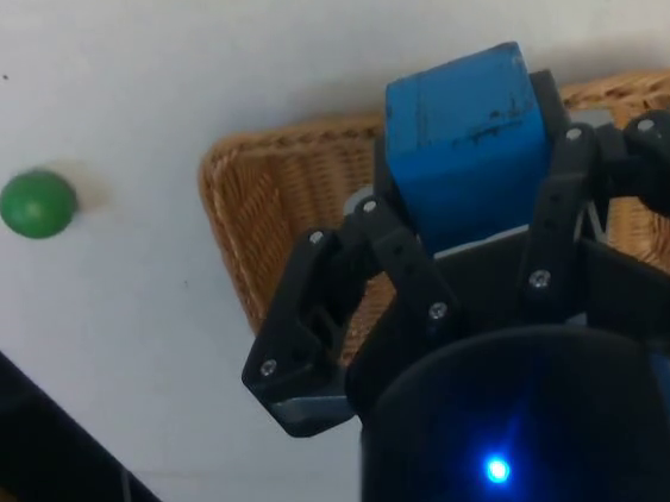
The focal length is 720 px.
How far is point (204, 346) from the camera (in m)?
0.58
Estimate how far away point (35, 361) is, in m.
0.60
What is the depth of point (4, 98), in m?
0.44
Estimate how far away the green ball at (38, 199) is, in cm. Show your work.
Actual size ≈ 4.3 cm
Endpoints: (38, 170), (38, 238)
Size in pixels = 238 - 170 = 68 px
Depth = focal length * actual size / size in pixels = 720 * 4.3 / 68 = 45.5 cm
